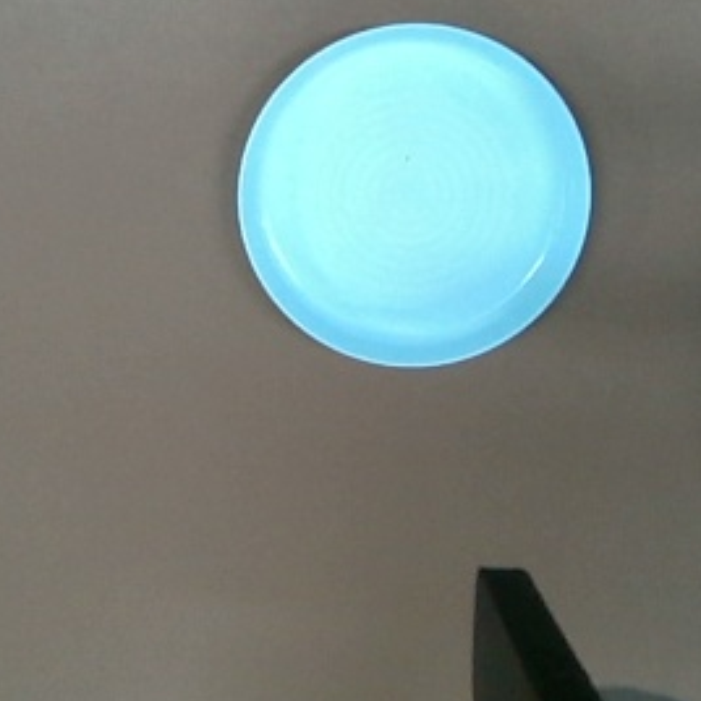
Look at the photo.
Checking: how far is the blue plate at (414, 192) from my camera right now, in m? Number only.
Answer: 0.553
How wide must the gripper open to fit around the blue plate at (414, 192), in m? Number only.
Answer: 0.185
